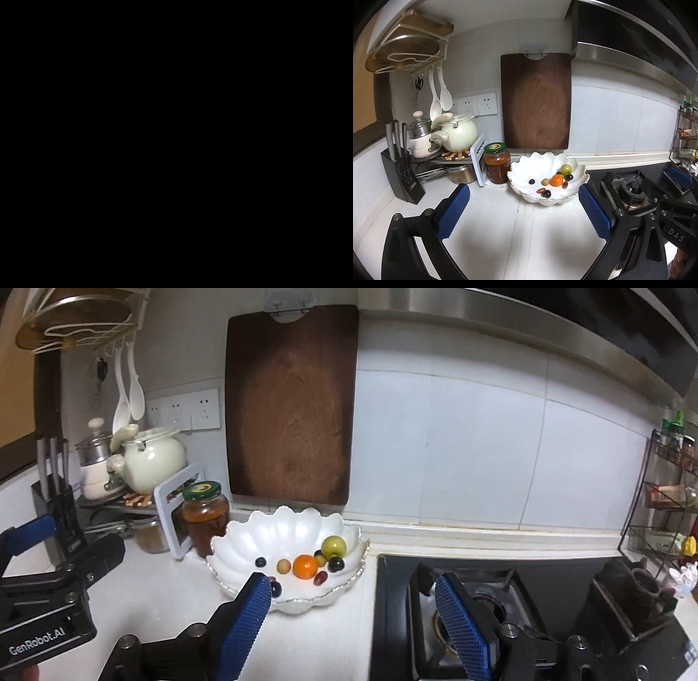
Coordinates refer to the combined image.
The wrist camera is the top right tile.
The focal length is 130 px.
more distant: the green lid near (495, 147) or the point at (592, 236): the green lid near (495, 147)
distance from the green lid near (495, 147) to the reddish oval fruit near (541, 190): 21.9 cm
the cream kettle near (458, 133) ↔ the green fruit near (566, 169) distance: 42.3 cm
